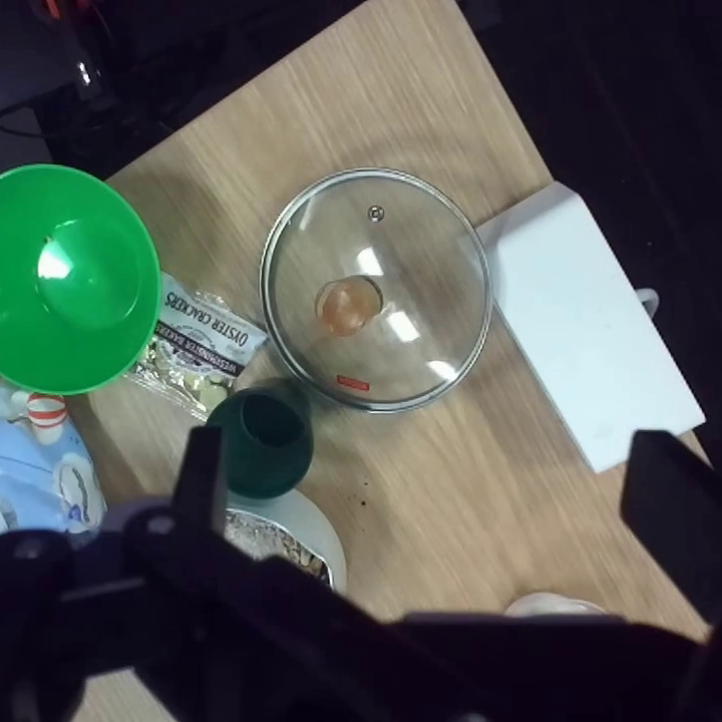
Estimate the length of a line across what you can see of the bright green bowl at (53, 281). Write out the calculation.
Actual size ≈ 15.8 cm
Edges: (0, 174), (105, 384)
Size in the image = sqrt((105 - 0)^2 + (384 - 174)^2) = 235 px
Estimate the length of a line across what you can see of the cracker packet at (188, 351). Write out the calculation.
Actual size ≈ 8.7 cm
Edges: (163, 395), (219, 298)
Size in the image = sqrt((219 - 163)^2 + (395 - 298)^2) = 112 px
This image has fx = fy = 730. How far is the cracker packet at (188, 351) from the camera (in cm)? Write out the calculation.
Depth = focal length * actual size / size in the image = 730 * 8.7 / 112 = 56.7 cm
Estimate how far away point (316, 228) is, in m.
0.55
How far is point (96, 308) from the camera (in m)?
0.57
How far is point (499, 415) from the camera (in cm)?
55.5
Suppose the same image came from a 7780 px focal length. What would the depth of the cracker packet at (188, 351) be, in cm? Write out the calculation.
Depth = focal length * actual size / size in the image = 7780 * 8.7 / 112 = 604.3 cm
